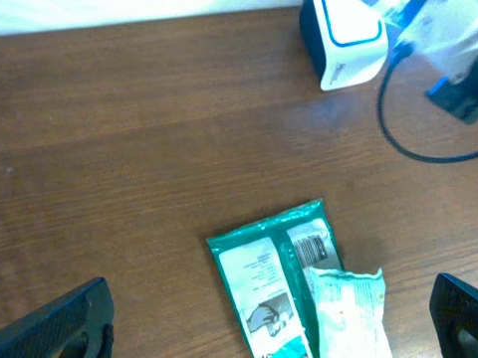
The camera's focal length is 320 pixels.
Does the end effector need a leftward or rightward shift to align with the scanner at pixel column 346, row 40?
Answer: right
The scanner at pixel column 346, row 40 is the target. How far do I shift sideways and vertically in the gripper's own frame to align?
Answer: 0.087 metres to the right and 0.053 metres up
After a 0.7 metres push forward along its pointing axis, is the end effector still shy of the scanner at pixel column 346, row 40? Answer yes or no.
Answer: No
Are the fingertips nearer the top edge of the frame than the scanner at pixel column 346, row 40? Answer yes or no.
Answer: No
